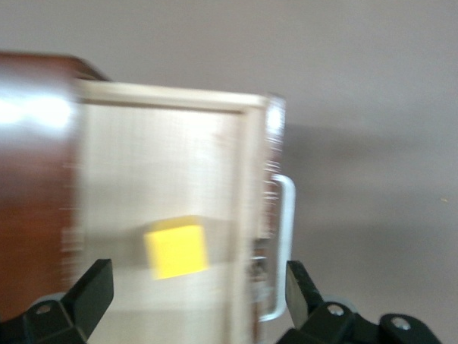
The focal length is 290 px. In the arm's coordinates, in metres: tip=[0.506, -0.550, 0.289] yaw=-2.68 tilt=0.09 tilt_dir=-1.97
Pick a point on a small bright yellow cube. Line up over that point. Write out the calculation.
Small bright yellow cube: at (174, 241)
Where the gripper would land: (198, 220)
Gap right in the image ≈ -0.025 m
Gap up in the image ≈ -0.017 m
Image right, in the arm's axes = (cos(yaw), sin(yaw)) = (cos(-2.68), sin(-2.68)) = (-0.895, -0.445)
Image up, in the arm's axes = (-sin(yaw), cos(yaw)) = (0.445, -0.895)
Move = gap right × image right + gap up × image up = -0.025 × (-0.895, -0.445) + (-0.017) × (0.445, -0.895) = (0.015, 0.026) m
New position = tip + move = (0.506, -0.550) + (0.015, 0.026) = (0.521, -0.524) m
Distance to move = √(0.015² + 0.026²) = 0.030 m
Lined up to begin with (within 0.02 m)? 0.030 ≥ 0.02, so no
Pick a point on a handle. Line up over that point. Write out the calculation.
Handle: at (288, 190)
Where the gripper would land: (198, 220)
Gap right in the image ≈ 0.143 m
Gap up in the image ≈ 0.011 m
Image right, in the arm's axes = (cos(yaw), sin(yaw)) = (cos(-2.68), sin(-2.68)) = (-0.895, -0.445)
Image up, in the arm's axes = (-sin(yaw), cos(yaw)) = (0.445, -0.895)
Move = gap right × image right + gap up × image up = 0.143 × (-0.895, -0.445) + 0.011 × (0.445, -0.895) = (-0.123, -0.073) m
New position = tip + move = (0.506, -0.550) + (-0.123, -0.073) = (0.383, -0.623) m
Distance to move = √((-0.123)² + (-0.073)²) = 0.143 m
Lined up to begin with (within 0.02 m)? 0.143 ≥ 0.02, so no
